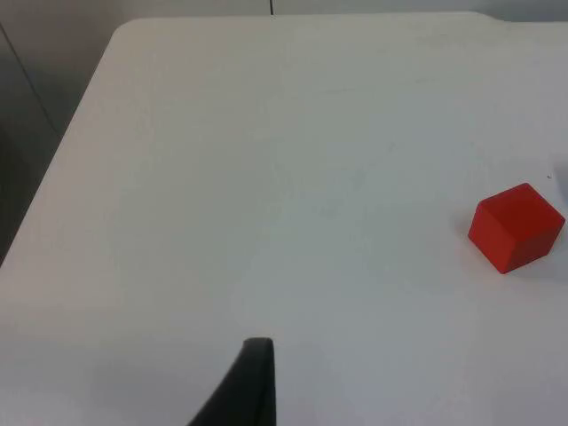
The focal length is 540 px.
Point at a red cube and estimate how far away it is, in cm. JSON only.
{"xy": [516, 227], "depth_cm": 43.7}
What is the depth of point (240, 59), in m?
0.699
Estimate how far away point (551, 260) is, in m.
0.474
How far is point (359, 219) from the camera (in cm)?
51.7
